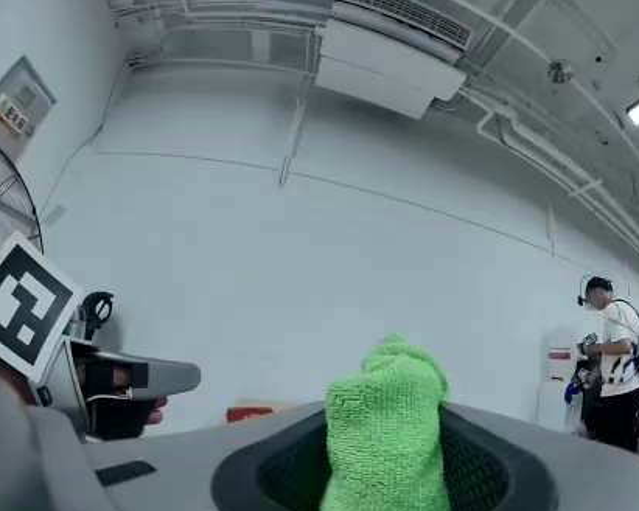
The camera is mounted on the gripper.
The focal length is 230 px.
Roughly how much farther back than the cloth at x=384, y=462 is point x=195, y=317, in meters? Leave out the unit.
1.28
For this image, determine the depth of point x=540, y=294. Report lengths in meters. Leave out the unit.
1.47
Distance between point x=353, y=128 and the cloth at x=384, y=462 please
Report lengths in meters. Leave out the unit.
2.14
